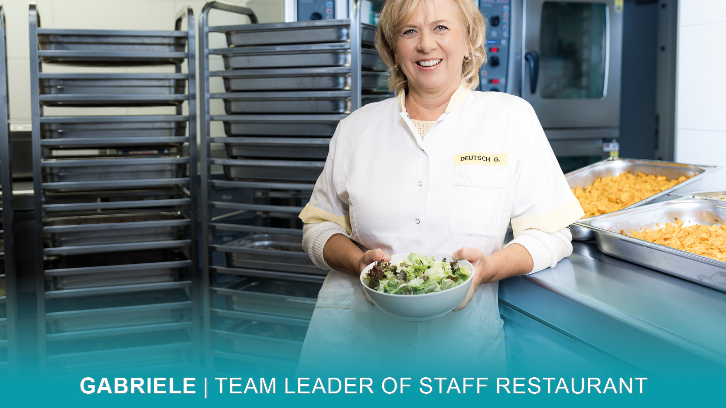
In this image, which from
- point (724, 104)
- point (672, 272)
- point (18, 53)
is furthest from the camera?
point (18, 53)

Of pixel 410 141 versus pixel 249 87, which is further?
pixel 249 87

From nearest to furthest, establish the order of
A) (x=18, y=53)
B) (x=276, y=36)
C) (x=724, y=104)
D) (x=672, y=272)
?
(x=672, y=272), (x=724, y=104), (x=276, y=36), (x=18, y=53)

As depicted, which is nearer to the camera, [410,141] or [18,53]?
[410,141]

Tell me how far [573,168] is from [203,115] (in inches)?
94.7

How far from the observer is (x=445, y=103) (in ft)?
4.83

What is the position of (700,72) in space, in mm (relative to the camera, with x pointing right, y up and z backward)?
(1263, 490, -2338)

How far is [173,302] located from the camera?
3.21 metres

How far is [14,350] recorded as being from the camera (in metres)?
2.70

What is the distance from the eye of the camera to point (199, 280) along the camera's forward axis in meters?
3.25

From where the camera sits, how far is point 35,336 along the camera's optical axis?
2.83 metres

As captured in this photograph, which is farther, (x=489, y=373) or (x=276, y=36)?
(x=276, y=36)

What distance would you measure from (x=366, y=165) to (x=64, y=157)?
226cm

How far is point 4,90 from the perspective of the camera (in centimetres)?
293

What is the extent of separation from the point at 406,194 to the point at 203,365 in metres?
1.62

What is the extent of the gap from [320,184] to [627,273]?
2.44ft

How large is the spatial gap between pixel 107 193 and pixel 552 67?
271cm

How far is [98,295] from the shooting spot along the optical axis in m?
3.28

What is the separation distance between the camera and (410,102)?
1.51m

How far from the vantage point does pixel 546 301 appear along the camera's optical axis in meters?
1.30

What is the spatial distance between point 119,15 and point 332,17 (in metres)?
1.44

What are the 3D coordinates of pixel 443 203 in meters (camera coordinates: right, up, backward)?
(0.18, 0.00, -1.38)

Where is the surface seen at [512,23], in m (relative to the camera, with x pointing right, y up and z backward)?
(0.90, 1.09, -3.76)
